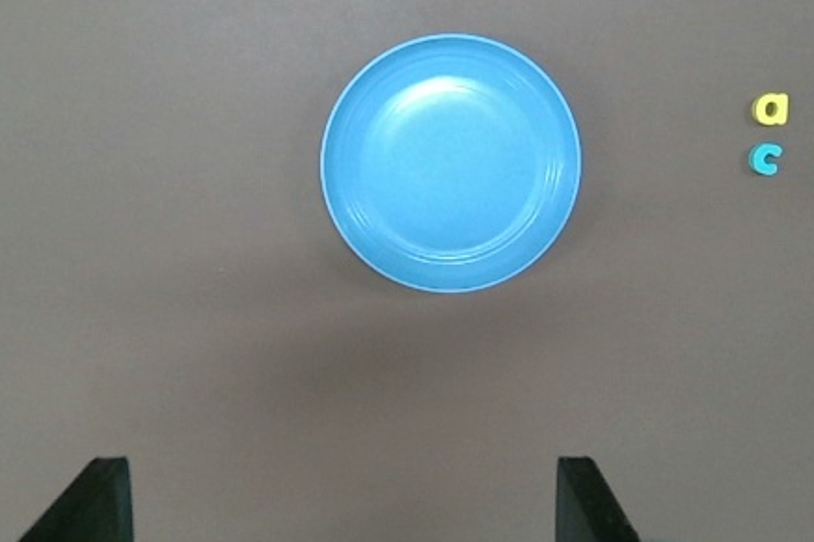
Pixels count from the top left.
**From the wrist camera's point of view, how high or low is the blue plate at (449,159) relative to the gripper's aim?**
up by 58 millimeters

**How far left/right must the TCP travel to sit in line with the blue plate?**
right by 55 millimeters

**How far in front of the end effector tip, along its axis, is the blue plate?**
~408 millimeters

